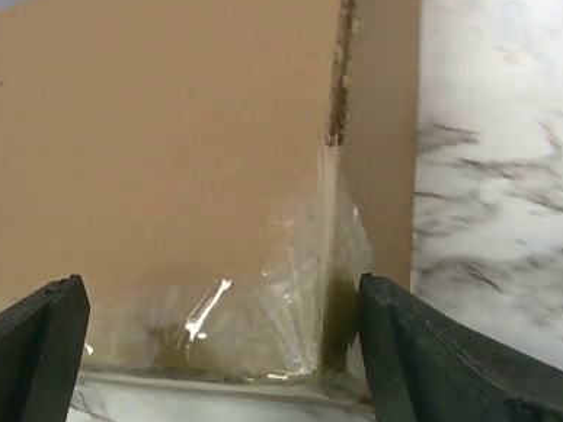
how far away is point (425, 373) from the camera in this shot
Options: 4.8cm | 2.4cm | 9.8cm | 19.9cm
9.8cm
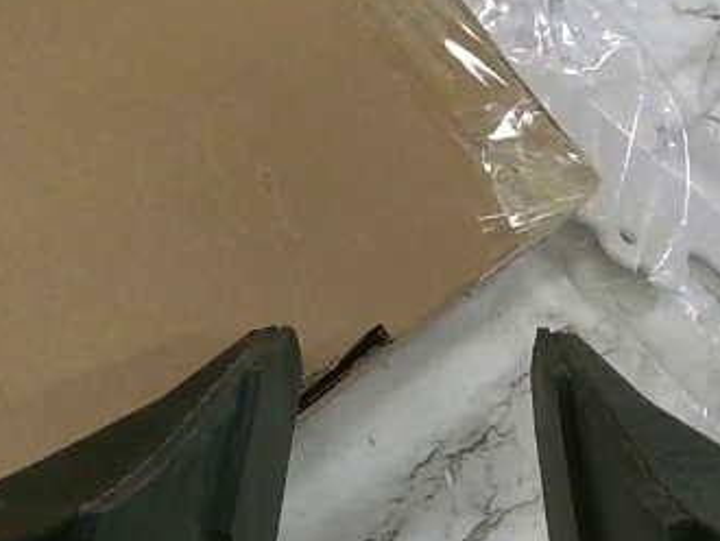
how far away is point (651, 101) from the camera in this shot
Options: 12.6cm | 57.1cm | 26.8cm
26.8cm
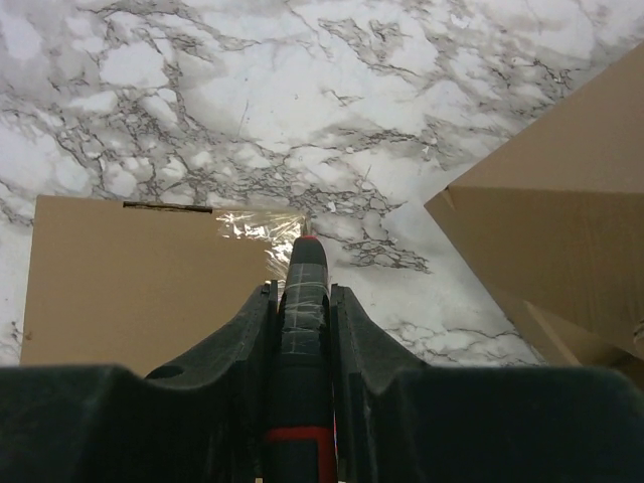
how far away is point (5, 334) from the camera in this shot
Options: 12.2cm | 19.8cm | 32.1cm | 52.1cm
32.1cm
